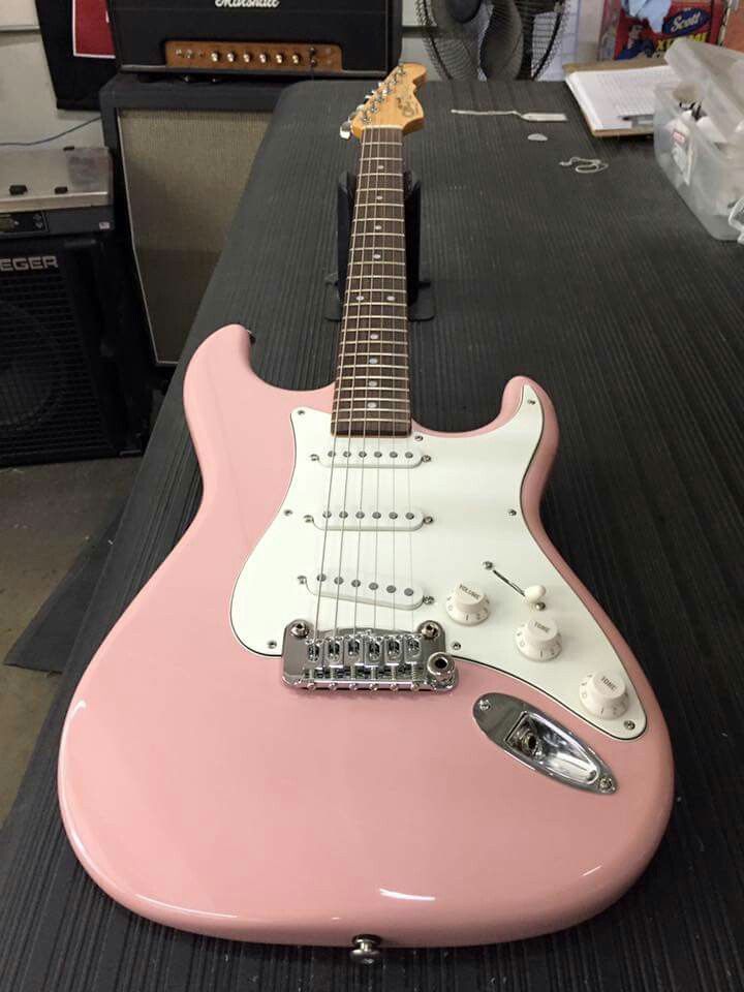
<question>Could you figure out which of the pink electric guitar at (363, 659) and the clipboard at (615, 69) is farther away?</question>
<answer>The clipboard</answer>
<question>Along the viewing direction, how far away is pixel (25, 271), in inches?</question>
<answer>About 56.5in</answer>
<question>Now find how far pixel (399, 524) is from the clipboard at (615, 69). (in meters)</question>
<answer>About 1.086m</answer>
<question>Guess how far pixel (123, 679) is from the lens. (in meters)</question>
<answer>About 0.700m</answer>
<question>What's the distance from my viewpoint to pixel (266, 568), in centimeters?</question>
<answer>About 75.9cm</answer>
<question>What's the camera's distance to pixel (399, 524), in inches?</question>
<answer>About 31.3in</answer>
